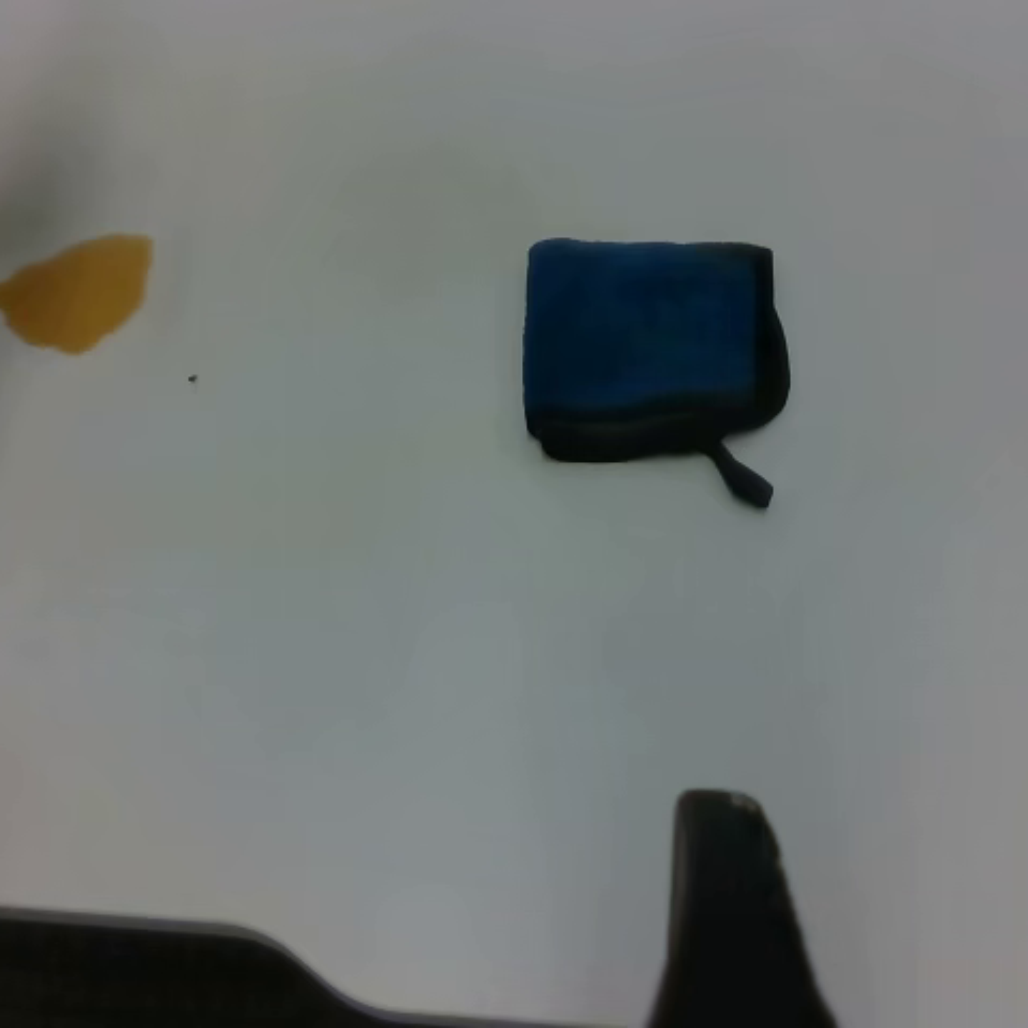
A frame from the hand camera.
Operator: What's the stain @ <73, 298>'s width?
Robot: 7.1 cm
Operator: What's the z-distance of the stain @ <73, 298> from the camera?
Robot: 62.0 cm
